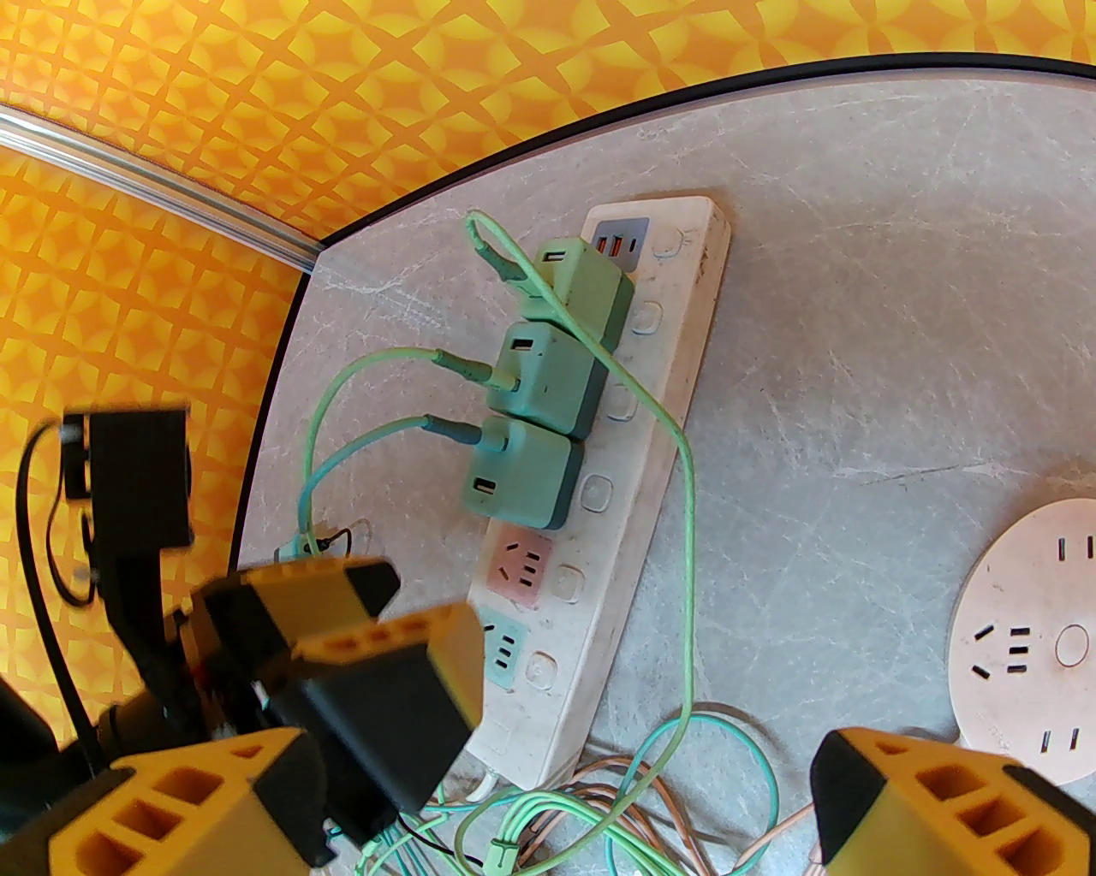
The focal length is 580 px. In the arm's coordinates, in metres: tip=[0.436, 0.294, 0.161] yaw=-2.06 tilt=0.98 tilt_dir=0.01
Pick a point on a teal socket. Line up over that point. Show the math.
Teal socket: pixel (592, 287)
Spot straight below the gripper: (779, 691)
Gap right in the image ~ -0.044 m
Gap up in the image ~ 0.169 m
Image right, in the arm's axes = (cos(yaw), sin(yaw)) = (cos(-2.06), sin(-2.06)) = (-0.470, -0.883)
Image up, in the arm's axes = (-sin(yaw), cos(yaw)) = (0.883, -0.470)
Move = gap right * image right + gap up * image up = -0.044 * (-0.470, -0.883) + 0.169 * (0.883, -0.470) = (0.170, -0.041) m
New position = tip + move = (0.436, 0.294) + (0.170, -0.041) = (0.606, 0.253) m
Length of the move = sqrt(0.170**2 + (-0.041)**2) = 0.175 m
Lined up already (within 0.02 m)? 0.175 >= 0.02, so no
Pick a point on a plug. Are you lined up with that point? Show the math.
Plug: pixel (561, 378)
Spot straight below the gripper: (779, 691)
Gap right in the image ~ -0.062 m
Gap up in the image ~ 0.131 m
Image right, in the arm's axes = (cos(yaw), sin(yaw)) = (cos(-2.06), sin(-2.06)) = (-0.470, -0.883)
Image up, in the arm's axes = (-sin(yaw), cos(yaw)) = (0.883, -0.470)
Move = gap right * image right + gap up * image up = -0.062 * (-0.470, -0.883) + 0.131 * (0.883, -0.470) = (0.145, -0.007) m
New position = tip + move = (0.436, 0.294) + (0.145, -0.007) = (0.581, 0.287) m
Length of the move = sqrt(0.145**2 + (-0.007)**2) = 0.145 m
Lined up (within 0.02 m)? 0.145 >= 0.02, so no
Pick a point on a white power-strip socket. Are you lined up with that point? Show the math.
White power-strip socket: pixel (553, 636)
Spot straight below the gripper: (779, 691)
Gap right in the image ~ -0.093 m
Gap up in the image ~ 0.030 m
Image right, in the arm's axes = (cos(yaw), sin(yaw)) = (cos(-2.06), sin(-2.06)) = (-0.470, -0.883)
Image up, in the arm's axes = (-sin(yaw), cos(yaw)) = (0.883, -0.470)
Move = gap right * image right + gap up * image up = -0.093 * (-0.470, -0.883) + 0.030 * (0.883, -0.470) = (0.070, 0.068) m
New position = tip + move = (0.436, 0.294) + (0.070, 0.068) = (0.506, 0.362) m
Length of the move = sqrt(0.070**2 + 0.068**2) = 0.098 m
Lined up (within 0.02 m)? 0.098 >= 0.02, so no
